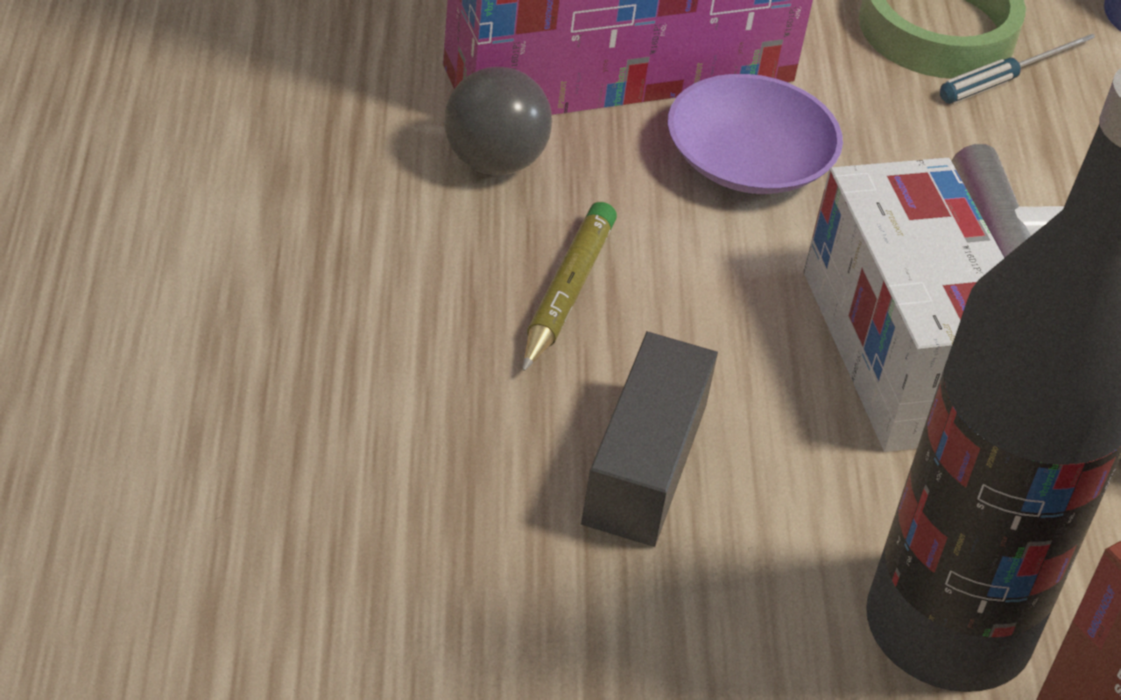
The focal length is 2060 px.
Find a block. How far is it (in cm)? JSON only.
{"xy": [649, 438], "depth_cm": 92.0}
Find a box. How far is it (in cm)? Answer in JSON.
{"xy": [897, 282], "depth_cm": 95.9}
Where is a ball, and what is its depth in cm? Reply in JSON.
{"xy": [497, 121], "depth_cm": 105.3}
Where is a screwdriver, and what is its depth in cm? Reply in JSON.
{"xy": [993, 74], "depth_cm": 118.0}
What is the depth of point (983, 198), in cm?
108.4
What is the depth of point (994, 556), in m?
0.823
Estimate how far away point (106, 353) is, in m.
0.977
